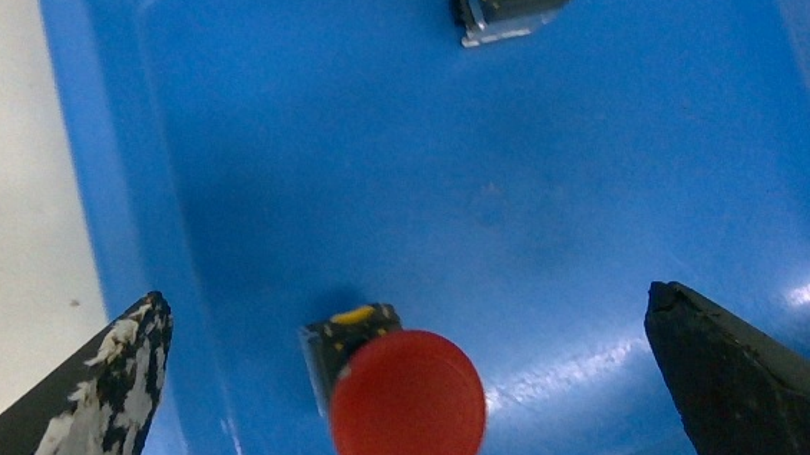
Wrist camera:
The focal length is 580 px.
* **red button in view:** yes
